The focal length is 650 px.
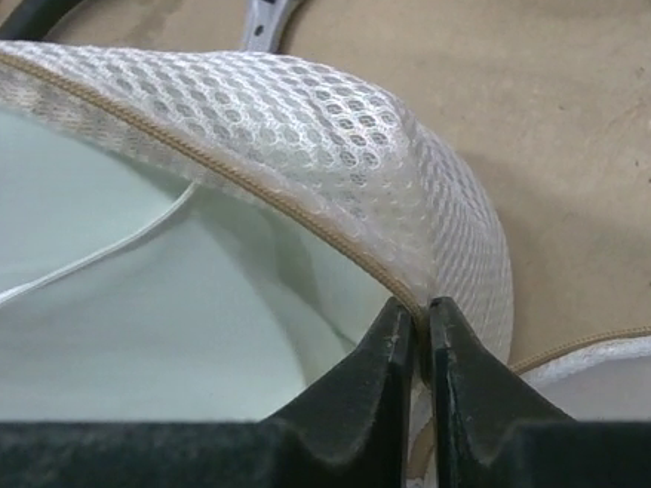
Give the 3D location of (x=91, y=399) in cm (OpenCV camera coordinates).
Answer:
(-5.6, 3.8, 16.7)

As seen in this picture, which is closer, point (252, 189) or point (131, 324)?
point (252, 189)

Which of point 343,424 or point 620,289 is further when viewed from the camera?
point 620,289

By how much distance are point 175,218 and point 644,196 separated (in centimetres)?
16.6

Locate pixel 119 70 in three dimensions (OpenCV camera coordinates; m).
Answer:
(-0.043, -0.037, 0.144)

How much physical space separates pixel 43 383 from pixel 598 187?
0.191 meters

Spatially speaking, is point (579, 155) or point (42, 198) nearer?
point (42, 198)

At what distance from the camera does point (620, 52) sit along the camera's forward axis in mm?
239

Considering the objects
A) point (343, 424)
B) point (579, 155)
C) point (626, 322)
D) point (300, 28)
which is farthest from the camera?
point (300, 28)

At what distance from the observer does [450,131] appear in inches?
11.02

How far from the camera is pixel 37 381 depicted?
0.531ft

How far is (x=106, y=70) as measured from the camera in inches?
5.58

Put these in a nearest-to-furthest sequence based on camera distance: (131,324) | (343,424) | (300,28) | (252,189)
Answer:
(343,424) < (252,189) < (131,324) < (300,28)

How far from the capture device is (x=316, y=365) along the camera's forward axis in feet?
0.558

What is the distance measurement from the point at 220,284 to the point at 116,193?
0.101 feet

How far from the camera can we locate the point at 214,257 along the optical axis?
15.5cm

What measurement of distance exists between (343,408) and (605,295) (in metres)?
0.170

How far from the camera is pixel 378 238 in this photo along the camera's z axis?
147 millimetres

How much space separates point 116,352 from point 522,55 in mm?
199

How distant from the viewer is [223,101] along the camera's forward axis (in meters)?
0.151

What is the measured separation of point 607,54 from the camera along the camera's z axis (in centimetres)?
24.2

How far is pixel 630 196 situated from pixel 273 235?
0.141 meters

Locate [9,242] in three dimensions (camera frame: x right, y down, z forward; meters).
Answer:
(-0.066, 0.000, 0.148)
